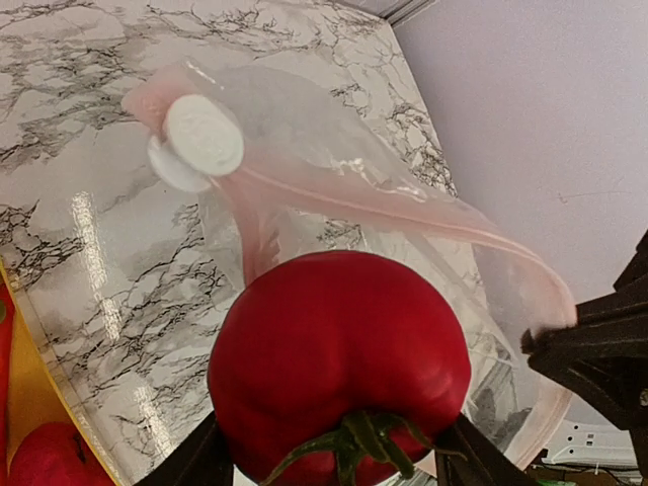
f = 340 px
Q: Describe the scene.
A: A black gripper holds a shiny red tomato with a green stem over a marble-patterned surface. Behind it is a clear plastic bag with pink edging and a white round piece, with another black gripper at the right. More red produce sits by a yellow-orange surface at the lower left.
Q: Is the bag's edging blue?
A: No, the clear bag's edging is pink.
Q: Measure the spot at pixel (x=327, y=294) to the tomato located at (x=339, y=359), straight line. [centimetres]
A: 1.5 cm
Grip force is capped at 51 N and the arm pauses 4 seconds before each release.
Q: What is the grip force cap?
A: 51 N
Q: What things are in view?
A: Tomatoes, clear plastic bag, black grippers, marble-patterned surface
